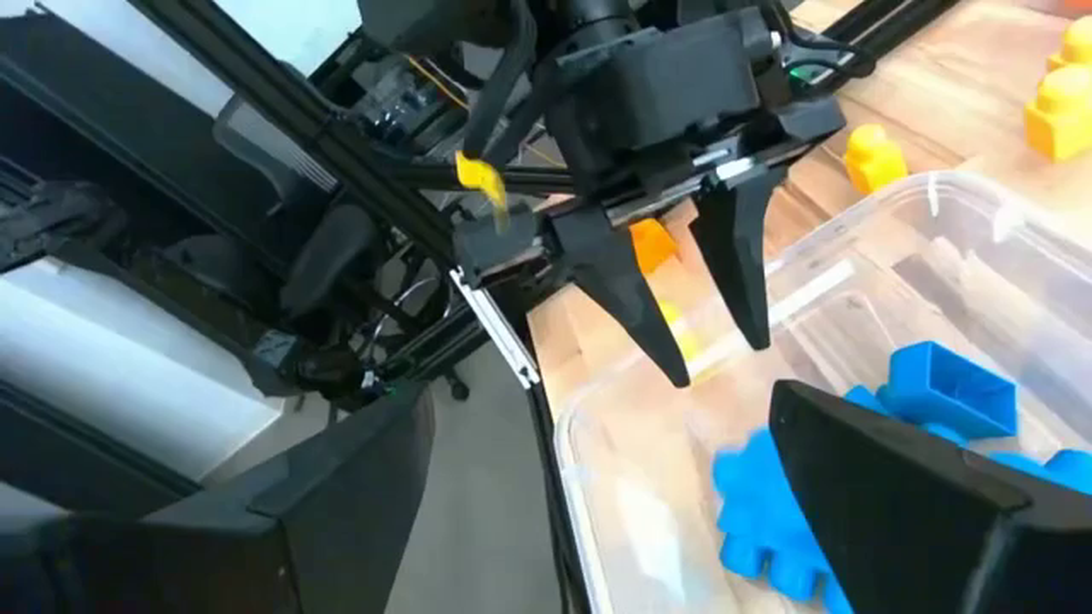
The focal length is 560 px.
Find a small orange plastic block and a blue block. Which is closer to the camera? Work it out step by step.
Small orange plastic block: pixel (874, 154), depth ≈ 43.4 cm
Blue block: pixel (942, 393), depth ≈ 32.3 cm
Compare the depths: 32.3 < 43.4
Answer: blue block
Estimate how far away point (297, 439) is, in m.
2.71
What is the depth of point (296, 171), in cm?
244.4
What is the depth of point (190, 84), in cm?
272.8
